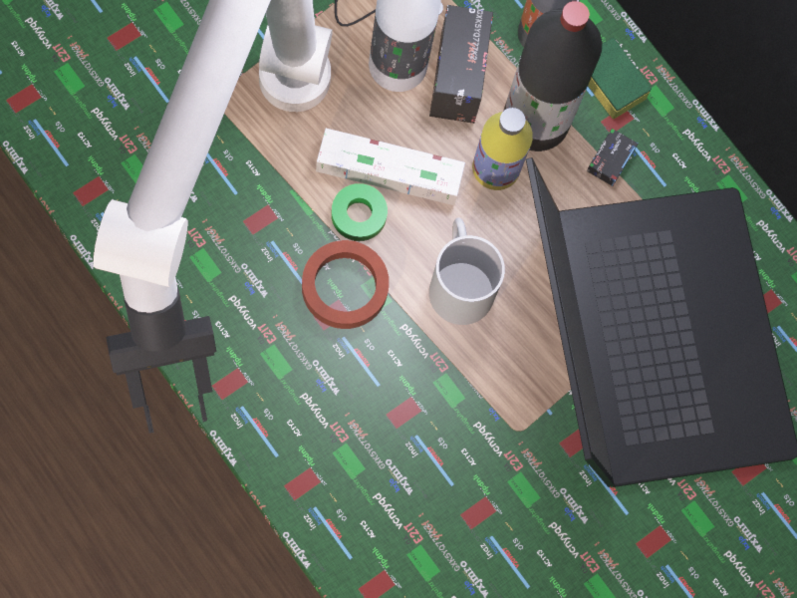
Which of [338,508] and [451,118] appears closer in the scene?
[338,508]

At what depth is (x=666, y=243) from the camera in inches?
90.35

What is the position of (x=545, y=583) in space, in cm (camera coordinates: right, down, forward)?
(17.5, 33.9, 217.5)

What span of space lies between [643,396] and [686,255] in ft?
0.634

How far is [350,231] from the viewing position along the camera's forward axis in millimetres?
2262

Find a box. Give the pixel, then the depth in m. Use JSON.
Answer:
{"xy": [612, 156], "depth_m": 2.313}

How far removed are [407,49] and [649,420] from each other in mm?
538

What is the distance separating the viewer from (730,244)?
7.548 feet

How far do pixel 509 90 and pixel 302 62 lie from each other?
11.81 inches

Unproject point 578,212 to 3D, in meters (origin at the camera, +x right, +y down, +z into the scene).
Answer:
(0.226, -0.109, 2.298)

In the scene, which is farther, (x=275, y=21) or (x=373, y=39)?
(x=373, y=39)

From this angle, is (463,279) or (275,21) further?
(463,279)

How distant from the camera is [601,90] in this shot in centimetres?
233.3

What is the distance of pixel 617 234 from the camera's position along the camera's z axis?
2.294 m

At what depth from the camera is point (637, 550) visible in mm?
2194

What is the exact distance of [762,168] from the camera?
2.821 metres

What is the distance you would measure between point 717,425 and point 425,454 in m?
0.359

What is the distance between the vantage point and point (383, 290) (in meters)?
2.238
